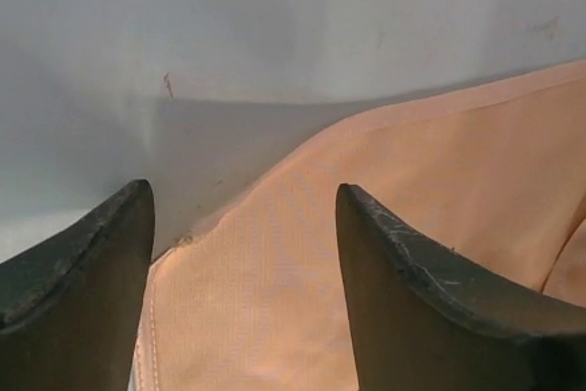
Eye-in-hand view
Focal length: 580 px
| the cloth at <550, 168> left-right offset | right by 12.7 cm |
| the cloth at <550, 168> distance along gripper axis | 5.4 cm |
